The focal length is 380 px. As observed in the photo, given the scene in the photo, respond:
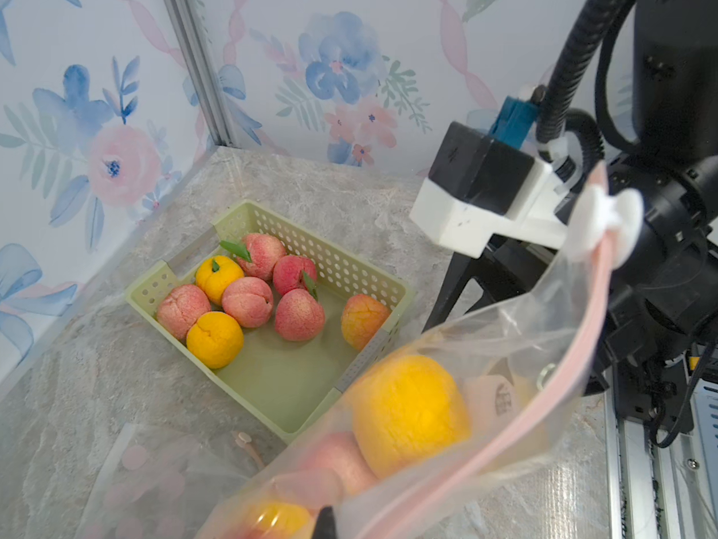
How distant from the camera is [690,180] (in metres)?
0.193

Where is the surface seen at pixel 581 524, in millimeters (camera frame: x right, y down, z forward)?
(210, 227, 356)

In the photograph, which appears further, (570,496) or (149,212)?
(149,212)

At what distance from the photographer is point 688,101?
16.7cm

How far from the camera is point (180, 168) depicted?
75.5 centimetres

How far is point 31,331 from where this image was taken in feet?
1.722

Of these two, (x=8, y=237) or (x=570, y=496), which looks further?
(x=8, y=237)

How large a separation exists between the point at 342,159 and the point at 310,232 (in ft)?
1.102

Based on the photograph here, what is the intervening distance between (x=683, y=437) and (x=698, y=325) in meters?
0.120

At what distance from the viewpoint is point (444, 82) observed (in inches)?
25.28

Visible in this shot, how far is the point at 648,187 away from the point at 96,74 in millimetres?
691

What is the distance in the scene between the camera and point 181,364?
0.481 meters

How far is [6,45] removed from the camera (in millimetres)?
467

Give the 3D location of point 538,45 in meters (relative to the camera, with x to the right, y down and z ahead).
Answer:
(0.248, -0.287, 0.571)

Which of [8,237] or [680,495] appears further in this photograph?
[8,237]

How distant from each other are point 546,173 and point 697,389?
1.438 ft

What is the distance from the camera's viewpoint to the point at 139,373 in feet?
1.558
